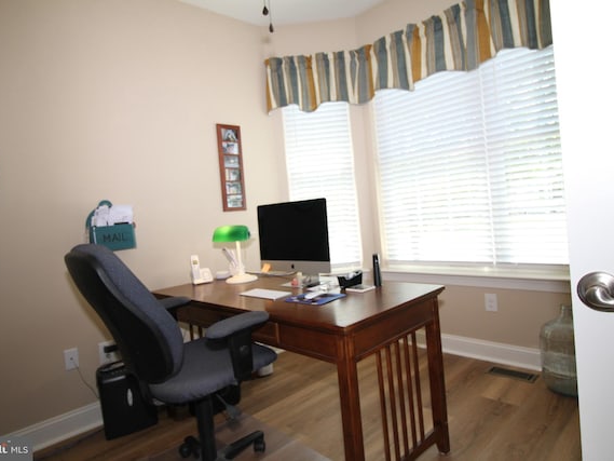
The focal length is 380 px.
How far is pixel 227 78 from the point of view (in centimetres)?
294

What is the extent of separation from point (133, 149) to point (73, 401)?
1554 mm

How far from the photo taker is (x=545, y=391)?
2.16 metres

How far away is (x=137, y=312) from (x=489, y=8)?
103 inches

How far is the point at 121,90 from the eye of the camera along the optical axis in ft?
7.89

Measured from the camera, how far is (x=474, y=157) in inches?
103

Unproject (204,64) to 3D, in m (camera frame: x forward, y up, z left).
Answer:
(2.80, 1.24, 0.76)

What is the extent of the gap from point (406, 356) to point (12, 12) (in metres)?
2.69

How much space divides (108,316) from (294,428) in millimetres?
1235

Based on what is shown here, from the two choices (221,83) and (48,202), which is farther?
(221,83)

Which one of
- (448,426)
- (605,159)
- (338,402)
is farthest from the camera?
(338,402)

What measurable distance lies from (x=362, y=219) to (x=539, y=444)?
1.90 meters

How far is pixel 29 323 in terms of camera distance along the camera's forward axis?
205cm

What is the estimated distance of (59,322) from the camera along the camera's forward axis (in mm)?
2157

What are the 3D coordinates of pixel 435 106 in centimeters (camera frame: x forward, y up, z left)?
(279, 91, -94)

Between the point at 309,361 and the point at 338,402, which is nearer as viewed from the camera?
the point at 338,402

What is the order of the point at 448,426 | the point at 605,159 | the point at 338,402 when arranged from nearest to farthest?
the point at 605,159, the point at 448,426, the point at 338,402

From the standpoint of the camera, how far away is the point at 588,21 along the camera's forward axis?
2.10ft

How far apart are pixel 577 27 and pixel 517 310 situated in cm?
222

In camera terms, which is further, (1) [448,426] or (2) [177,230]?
(2) [177,230]

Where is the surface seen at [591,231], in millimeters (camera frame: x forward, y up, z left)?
(663, -2, -496)

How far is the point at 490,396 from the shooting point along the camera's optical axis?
2173 mm

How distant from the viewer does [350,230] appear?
3.23 meters
